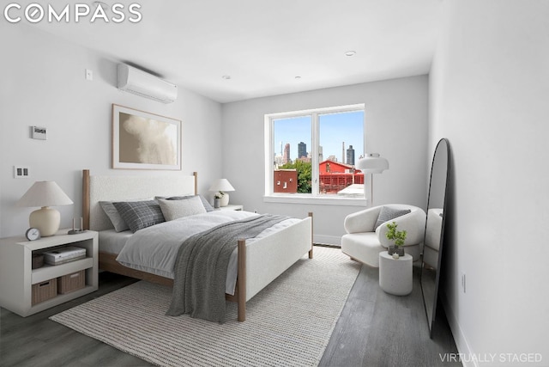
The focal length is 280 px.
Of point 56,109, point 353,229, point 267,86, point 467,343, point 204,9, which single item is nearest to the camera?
point 467,343

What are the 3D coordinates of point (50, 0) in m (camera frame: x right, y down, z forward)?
(-1.90, -1.55, 2.37)

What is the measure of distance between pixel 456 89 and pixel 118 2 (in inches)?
112

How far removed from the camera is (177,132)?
4.50 meters

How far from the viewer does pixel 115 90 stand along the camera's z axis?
3559mm

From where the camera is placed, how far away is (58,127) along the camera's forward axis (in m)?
2.98

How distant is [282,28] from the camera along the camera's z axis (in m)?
2.81

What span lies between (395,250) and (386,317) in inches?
28.2

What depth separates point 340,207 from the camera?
465 centimetres

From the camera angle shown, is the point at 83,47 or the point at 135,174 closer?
the point at 83,47

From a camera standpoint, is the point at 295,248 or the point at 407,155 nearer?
the point at 295,248

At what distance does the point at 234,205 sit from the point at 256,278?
9.34 feet

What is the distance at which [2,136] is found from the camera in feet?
8.33

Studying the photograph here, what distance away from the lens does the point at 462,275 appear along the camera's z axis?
5.94ft

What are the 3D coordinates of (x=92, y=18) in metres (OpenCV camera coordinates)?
(-1.71, -1.55, 2.62)

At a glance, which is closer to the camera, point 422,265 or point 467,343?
point 467,343

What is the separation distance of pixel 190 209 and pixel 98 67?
2.01 meters

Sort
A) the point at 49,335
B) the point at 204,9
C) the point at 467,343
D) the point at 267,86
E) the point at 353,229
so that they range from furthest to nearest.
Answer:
the point at 267,86
the point at 353,229
the point at 204,9
the point at 49,335
the point at 467,343

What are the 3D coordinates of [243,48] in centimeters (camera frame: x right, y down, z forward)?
(-36, -156, 324)

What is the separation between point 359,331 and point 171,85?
3.87m

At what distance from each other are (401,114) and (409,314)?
2938 mm

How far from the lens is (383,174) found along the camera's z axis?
14.2ft

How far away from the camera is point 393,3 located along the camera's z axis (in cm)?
241
